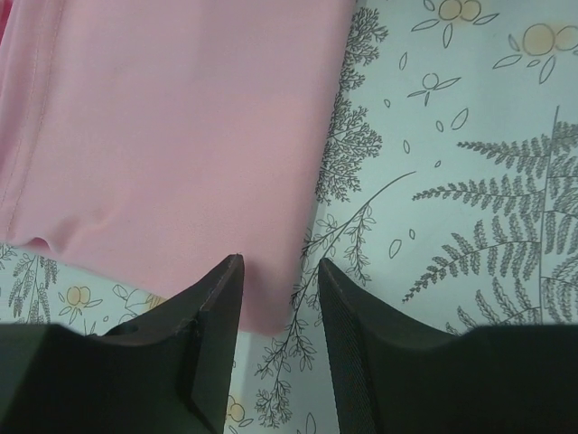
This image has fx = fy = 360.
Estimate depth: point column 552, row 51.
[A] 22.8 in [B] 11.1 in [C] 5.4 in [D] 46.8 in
[C]
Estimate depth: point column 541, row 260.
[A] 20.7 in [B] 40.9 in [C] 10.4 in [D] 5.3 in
[D]
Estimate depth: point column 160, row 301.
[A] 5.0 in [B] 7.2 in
[B]
